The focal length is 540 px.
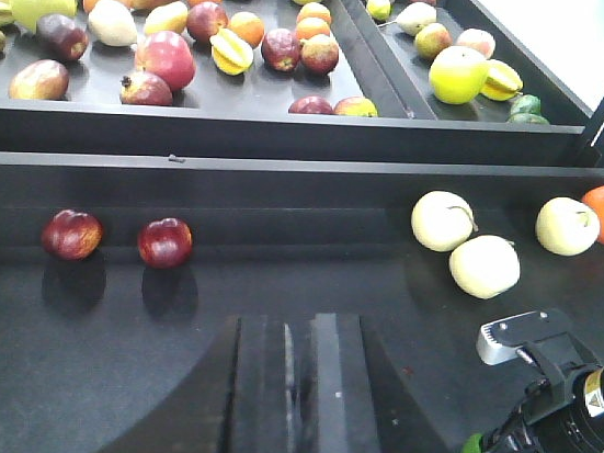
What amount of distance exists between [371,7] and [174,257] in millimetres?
925

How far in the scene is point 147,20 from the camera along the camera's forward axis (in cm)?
100.4

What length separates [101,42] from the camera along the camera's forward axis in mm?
996

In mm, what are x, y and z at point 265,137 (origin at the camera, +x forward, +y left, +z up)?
(799, 54, 132)

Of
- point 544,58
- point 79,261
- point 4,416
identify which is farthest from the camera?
point 544,58

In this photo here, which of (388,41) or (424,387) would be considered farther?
(388,41)

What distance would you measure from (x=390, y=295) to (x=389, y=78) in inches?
20.23

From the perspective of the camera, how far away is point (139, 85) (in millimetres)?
791

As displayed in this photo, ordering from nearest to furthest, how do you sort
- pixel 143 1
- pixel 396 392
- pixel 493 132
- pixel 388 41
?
1. pixel 396 392
2. pixel 493 132
3. pixel 143 1
4. pixel 388 41

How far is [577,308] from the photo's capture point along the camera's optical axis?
0.714 meters

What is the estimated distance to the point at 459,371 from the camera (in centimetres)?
61.3

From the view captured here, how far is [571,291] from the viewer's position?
29.04 inches

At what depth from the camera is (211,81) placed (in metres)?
0.966

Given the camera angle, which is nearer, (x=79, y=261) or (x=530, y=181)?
(x=79, y=261)

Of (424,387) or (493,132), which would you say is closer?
(424,387)

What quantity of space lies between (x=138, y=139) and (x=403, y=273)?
410 mm

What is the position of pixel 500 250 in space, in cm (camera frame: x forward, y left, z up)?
(66.3, -24.0, -2.9)

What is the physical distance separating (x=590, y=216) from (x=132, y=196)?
1.991 ft

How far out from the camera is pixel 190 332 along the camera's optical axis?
590 millimetres

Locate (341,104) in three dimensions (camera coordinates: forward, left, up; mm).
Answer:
(867, -63, 197)

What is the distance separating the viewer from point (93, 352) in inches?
21.75

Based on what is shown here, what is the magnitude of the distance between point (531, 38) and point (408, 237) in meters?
1.000
